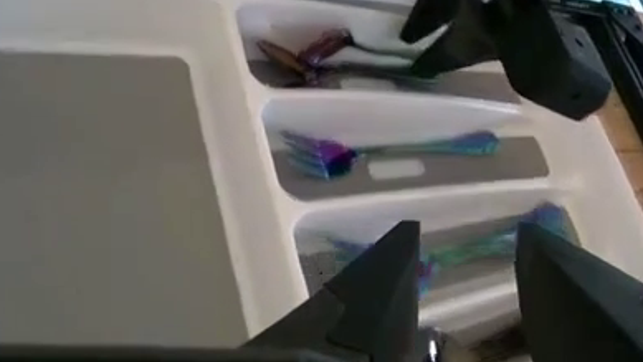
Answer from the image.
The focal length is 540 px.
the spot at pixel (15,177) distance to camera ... 9.7 inches
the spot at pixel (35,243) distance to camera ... 9.4 inches
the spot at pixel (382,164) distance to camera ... 12.9 inches
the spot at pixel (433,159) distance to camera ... 13.7 inches
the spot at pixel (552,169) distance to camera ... 15.3 inches
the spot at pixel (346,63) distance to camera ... 13.4 inches
